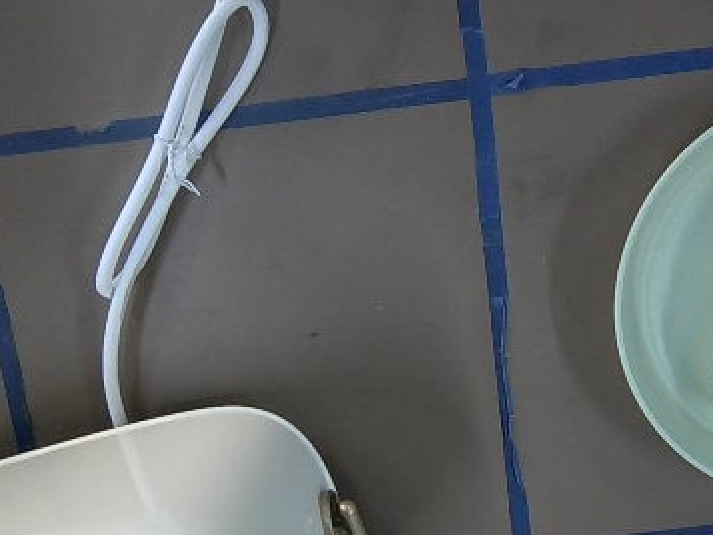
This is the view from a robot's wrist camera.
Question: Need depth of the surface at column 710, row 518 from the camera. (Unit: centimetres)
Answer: ~45.9 centimetres

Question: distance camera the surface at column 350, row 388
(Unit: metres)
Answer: ~0.464 metres

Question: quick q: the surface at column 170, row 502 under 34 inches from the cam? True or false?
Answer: true

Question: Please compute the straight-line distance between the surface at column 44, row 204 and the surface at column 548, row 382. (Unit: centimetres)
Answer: ~26.0 centimetres

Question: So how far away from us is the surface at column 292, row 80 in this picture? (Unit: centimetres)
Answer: ~44.2 centimetres

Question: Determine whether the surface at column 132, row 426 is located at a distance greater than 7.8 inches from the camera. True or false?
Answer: true

